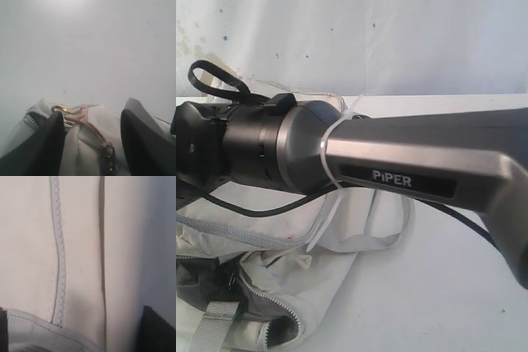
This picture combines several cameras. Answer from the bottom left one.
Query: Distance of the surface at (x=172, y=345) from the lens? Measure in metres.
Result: about 0.091 m
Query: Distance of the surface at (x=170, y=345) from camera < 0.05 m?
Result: no
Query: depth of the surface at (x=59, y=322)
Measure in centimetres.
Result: about 10.7 cm
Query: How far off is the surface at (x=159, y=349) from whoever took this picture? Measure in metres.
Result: about 0.093 m
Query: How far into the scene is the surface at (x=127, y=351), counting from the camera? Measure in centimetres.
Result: about 10.4 cm
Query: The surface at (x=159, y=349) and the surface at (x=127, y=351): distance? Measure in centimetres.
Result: about 1.5 cm
